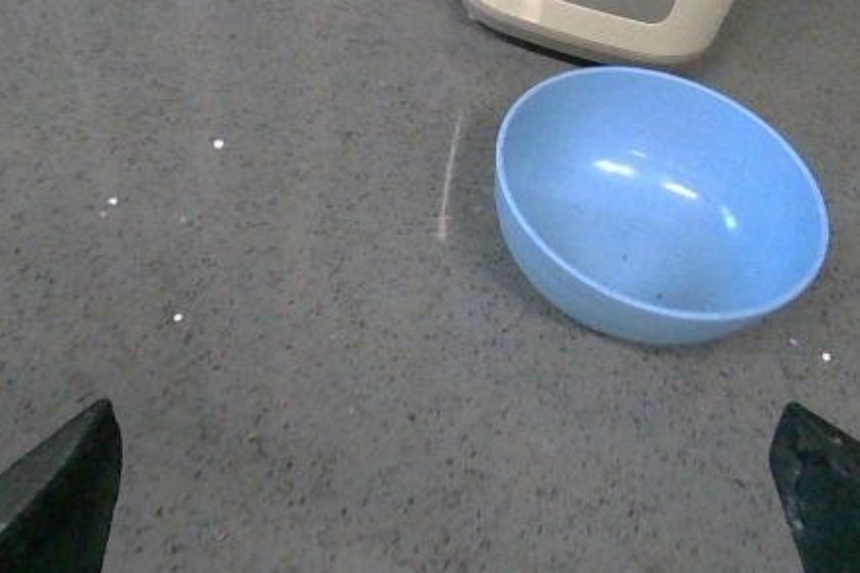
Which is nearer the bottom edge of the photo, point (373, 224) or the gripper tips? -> the gripper tips
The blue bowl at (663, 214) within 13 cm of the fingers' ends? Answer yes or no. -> no
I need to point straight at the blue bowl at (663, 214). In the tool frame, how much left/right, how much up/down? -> 12.9 cm to the right, 9.2 cm down
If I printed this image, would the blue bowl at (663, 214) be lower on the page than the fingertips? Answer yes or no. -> no
